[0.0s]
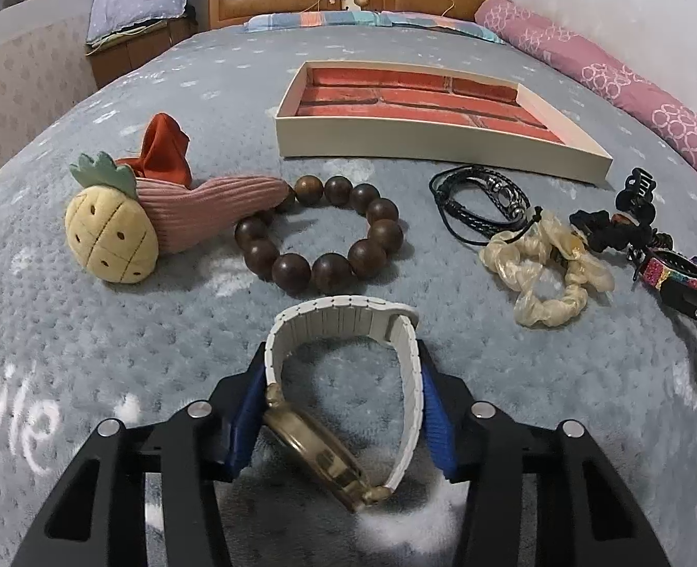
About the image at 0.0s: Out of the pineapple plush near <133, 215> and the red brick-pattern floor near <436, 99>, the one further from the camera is the red brick-pattern floor.
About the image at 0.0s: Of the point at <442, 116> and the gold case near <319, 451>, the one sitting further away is the point at <442, 116>.
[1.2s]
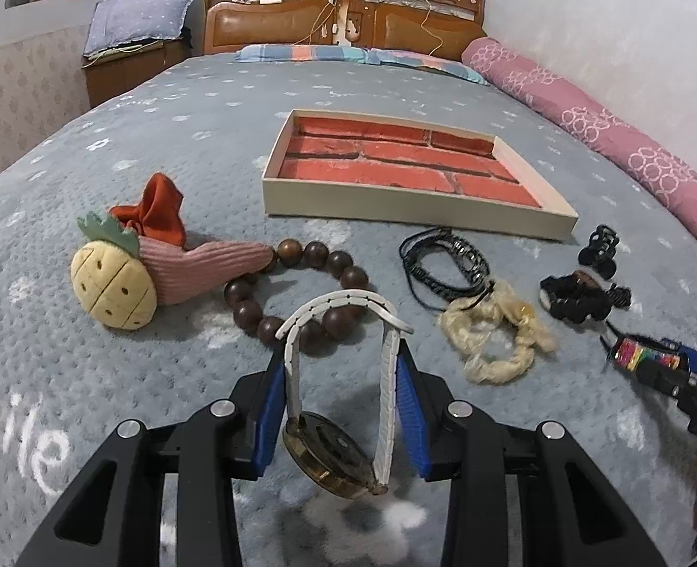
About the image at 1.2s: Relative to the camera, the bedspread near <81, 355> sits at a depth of 143 millimeters.
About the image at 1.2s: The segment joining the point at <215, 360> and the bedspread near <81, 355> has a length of 93 millimeters.
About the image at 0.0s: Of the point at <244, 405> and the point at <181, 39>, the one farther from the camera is the point at <181, 39>.
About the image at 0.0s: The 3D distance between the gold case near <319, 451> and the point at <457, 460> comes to 36 millimeters.
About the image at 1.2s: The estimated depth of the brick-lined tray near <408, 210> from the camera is 274 millimeters.
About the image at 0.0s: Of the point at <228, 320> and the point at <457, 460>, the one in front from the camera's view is the point at <457, 460>.
